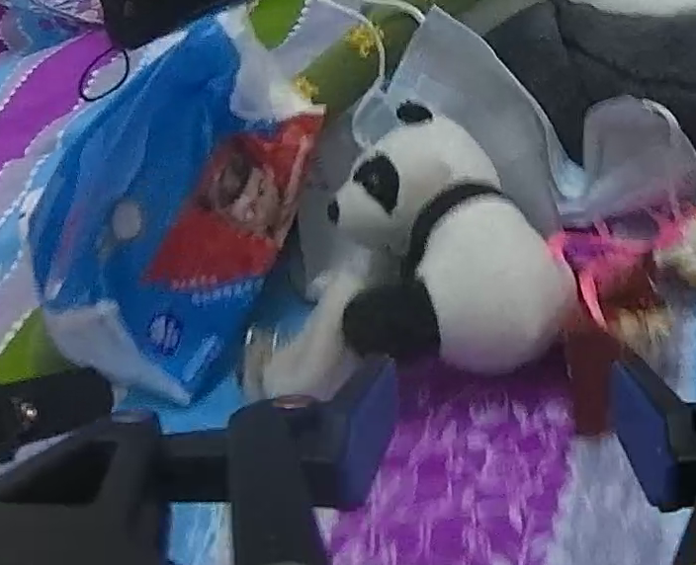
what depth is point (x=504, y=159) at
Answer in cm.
Approximately 30.7 cm.

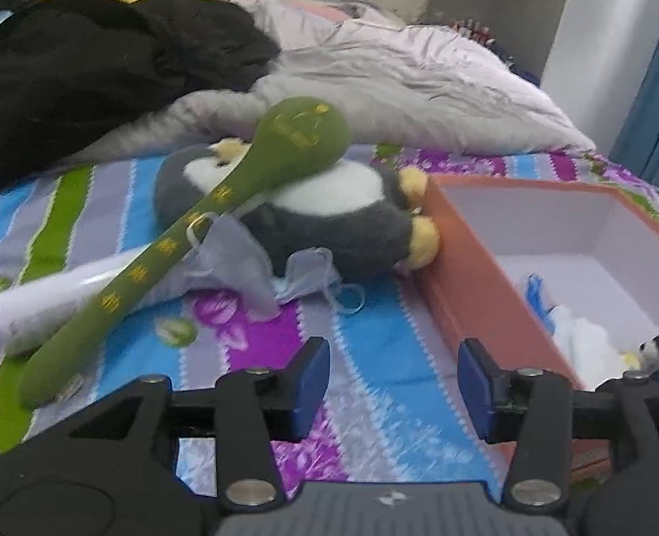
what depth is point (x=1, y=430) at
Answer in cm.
Approximately 31.5 cm.

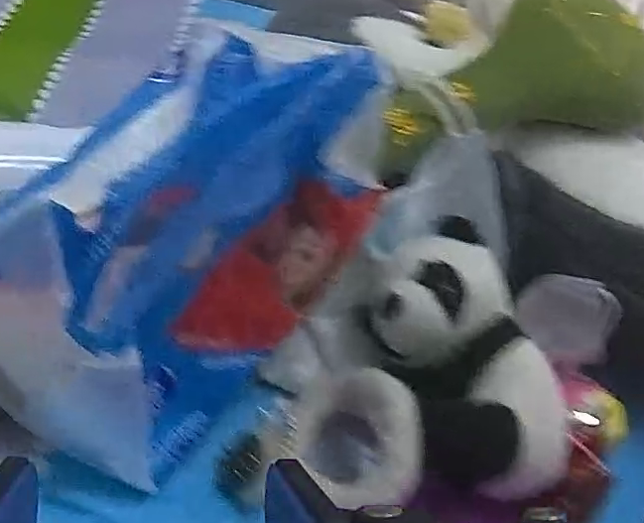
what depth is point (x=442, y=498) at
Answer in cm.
Approximately 27.7 cm.

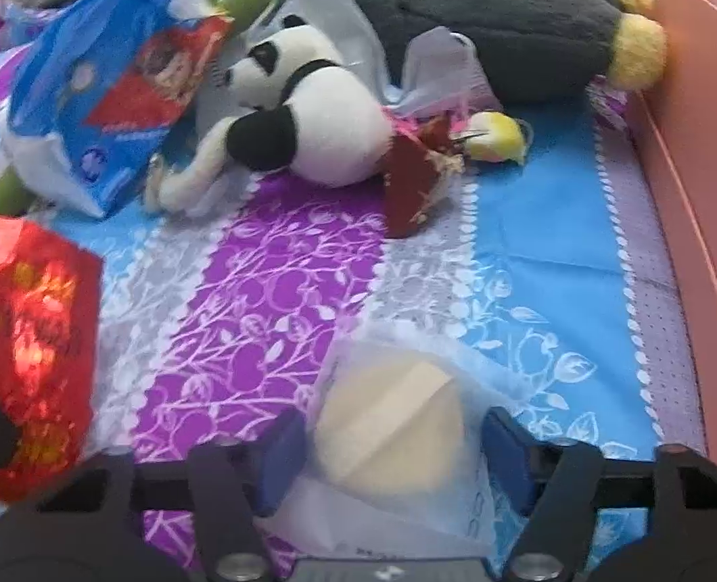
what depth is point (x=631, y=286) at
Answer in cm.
Approximately 20.5 cm.

